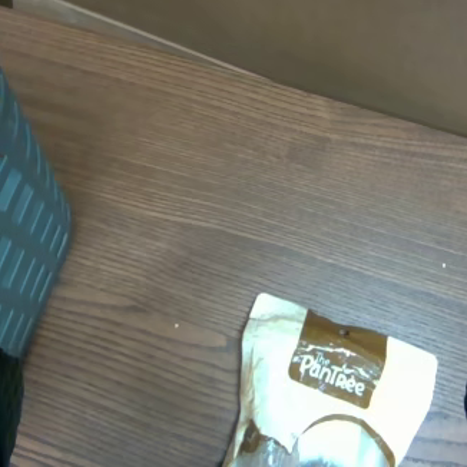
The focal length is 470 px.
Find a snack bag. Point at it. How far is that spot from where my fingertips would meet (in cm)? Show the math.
Where the fingertips would meet: at (234, 374), depth ≈ 9.5 cm
Snack bag: at (338, 381), depth ≈ 35.7 cm
Forward = object depth - fingertip depth = 35.7 - 9.5 = 26.2 cm
Right of the fingertips ≈ 7.7 cm
Down from the fingertips ≈ 9.8 cm
Distance = √(forward² + right² + down²) = √(26.2² + 7.7² + 9.8²) = 29.0 cm
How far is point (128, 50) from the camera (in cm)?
49.1
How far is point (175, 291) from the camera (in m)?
0.401
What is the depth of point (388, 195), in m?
0.436
